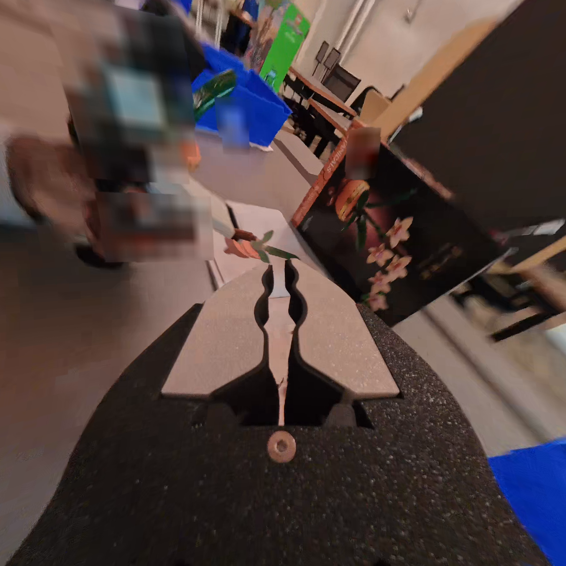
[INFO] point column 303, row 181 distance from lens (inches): 24.8
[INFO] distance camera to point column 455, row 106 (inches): 14.2
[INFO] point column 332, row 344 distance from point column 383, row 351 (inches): 0.6
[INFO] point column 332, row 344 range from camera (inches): 3.1
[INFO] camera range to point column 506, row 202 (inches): 12.8
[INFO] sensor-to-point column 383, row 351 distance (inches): 3.0
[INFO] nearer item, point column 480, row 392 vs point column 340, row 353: point column 340, row 353
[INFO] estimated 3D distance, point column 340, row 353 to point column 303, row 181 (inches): 24.7
